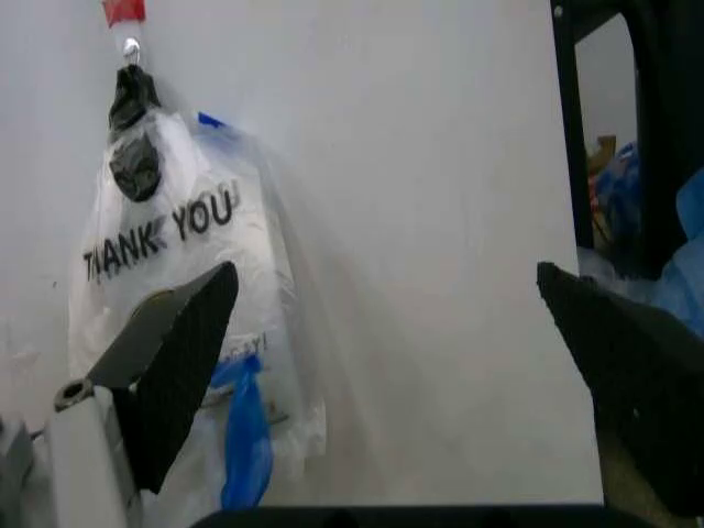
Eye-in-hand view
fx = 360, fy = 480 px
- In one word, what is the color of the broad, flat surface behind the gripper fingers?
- White
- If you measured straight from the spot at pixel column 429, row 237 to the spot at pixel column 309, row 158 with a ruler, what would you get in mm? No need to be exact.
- Approximately 170 mm.
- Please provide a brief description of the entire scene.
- A translucent plastic bag with black lettering rests against a plain white surface, with crumpled black pieces near its top and a strip of blue plastic near its bottom. Two dark gripper fingers extend into the view from the left and right. Beyond the right edge of the white surface, a black frame and some blue plastic are visible.
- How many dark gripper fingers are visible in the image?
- Two gripper fingers.
